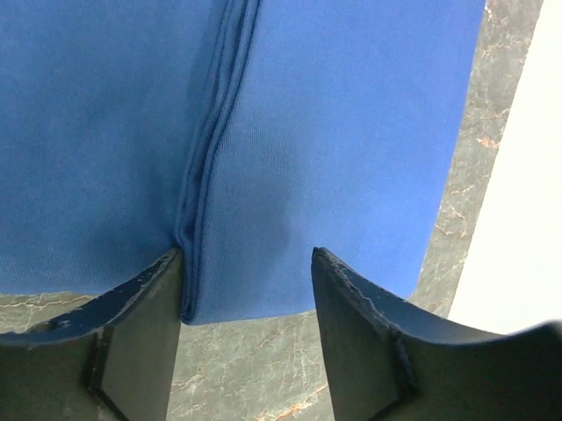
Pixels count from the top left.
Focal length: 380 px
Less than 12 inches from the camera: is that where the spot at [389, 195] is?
yes
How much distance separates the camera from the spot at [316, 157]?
6.7 inches
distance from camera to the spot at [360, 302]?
3.6 inches
